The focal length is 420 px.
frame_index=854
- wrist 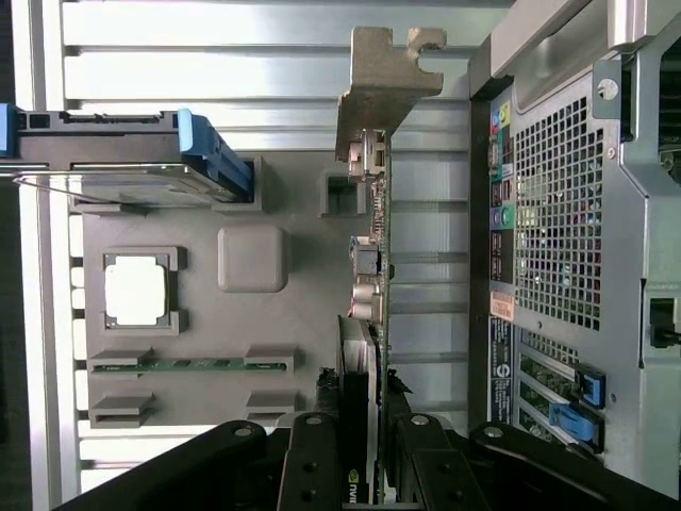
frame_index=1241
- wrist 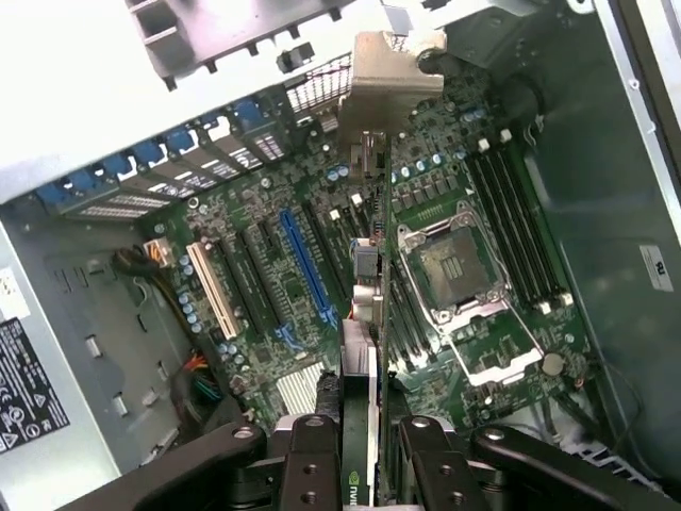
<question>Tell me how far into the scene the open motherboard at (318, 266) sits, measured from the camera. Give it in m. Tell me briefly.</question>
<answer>Roughly 0.362 metres from the viewpoint.</answer>
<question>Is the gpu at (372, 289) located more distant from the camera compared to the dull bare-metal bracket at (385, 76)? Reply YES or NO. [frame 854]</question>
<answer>YES</answer>
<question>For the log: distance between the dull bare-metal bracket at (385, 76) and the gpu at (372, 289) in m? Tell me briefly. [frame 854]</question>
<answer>I'd say 0.071 metres.</answer>
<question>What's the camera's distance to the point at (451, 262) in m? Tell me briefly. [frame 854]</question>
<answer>Approximately 0.329 metres.</answer>
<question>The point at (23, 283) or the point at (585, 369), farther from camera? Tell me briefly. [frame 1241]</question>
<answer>The point at (585, 369) is further away.</answer>
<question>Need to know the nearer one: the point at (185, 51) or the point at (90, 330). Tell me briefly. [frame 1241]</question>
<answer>That would be the point at (90, 330).</answer>
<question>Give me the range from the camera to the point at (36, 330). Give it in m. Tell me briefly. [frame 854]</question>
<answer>0.320 metres from the camera.</answer>
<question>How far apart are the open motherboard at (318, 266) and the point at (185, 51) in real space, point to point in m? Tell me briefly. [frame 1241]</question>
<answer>Somewhere around 0.217 metres.</answer>
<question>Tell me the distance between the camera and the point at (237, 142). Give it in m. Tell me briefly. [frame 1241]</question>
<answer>0.263 metres.</answer>
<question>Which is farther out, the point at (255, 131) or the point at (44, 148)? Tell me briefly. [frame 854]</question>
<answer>The point at (255, 131) is the farther one.</answer>
